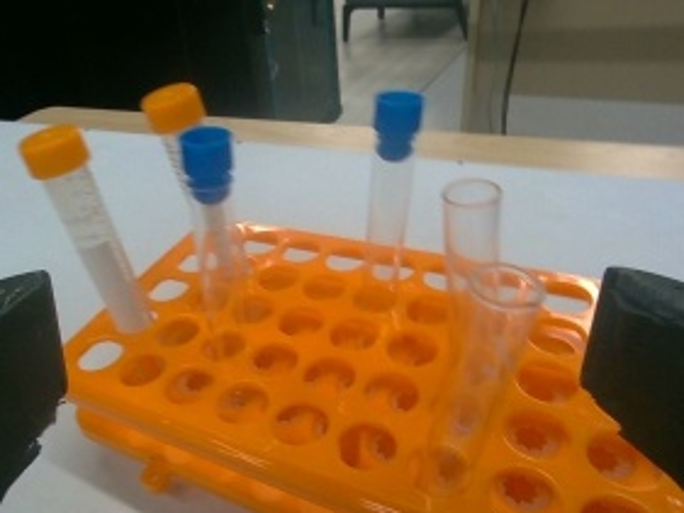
the blue cap at pixel [397, 103] aperture needed	14 mm.
approx. length of the blue cap at pixel [397, 103]	21 mm.
